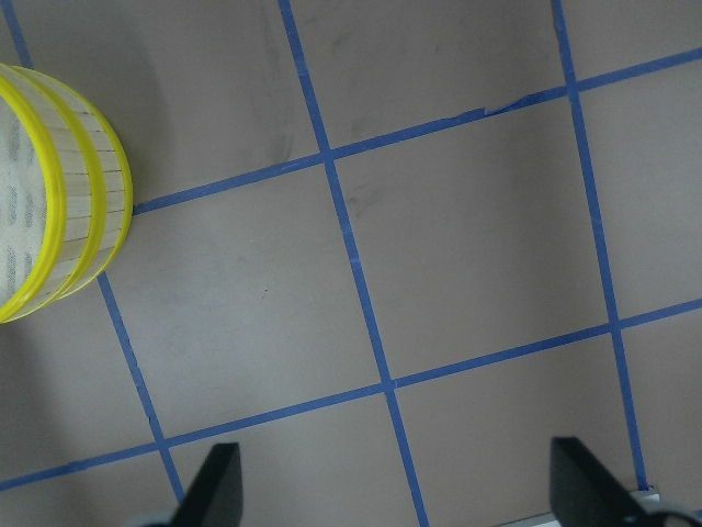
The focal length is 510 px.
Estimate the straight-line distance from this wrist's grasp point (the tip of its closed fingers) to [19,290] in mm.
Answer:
344

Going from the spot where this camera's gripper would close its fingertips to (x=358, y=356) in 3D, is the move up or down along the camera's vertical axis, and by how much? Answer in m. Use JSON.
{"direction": "down", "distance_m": 0.037}

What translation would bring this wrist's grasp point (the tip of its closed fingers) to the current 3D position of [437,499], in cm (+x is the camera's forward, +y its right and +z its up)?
(38.3, 7.4, -19.6)

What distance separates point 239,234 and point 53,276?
0.16 m

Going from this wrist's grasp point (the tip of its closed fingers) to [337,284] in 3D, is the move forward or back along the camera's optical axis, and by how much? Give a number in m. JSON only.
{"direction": "forward", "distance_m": 0.340}

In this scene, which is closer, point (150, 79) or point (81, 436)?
point (150, 79)

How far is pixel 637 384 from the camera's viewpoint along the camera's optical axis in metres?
0.52

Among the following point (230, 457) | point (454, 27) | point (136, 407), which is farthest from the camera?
point (136, 407)

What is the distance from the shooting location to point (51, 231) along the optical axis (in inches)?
14.23

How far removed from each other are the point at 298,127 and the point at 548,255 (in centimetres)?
27.1

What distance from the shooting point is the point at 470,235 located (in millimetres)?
492

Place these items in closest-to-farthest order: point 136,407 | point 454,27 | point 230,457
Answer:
point 230,457
point 454,27
point 136,407

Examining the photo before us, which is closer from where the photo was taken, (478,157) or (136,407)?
(478,157)

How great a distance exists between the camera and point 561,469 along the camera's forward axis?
13.8 centimetres

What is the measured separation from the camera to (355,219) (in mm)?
488

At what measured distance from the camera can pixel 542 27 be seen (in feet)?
1.50

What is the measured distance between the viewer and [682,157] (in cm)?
48.2

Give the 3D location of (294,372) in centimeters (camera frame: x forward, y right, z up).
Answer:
(51.5, -6.4, -11.5)

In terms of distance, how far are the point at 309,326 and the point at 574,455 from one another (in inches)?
15.32

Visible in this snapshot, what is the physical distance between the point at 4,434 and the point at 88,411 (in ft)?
0.31

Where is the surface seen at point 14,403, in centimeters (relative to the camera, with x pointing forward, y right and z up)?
(51.8, -35.3, -14.8)

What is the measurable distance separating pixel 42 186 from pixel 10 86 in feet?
0.24

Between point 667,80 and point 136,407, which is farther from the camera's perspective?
point 136,407

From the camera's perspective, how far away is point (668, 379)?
522mm

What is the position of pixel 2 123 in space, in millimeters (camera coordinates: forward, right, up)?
(376, -265, 102)

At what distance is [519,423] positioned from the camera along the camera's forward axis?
528mm

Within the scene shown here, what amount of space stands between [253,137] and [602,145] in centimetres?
32.8
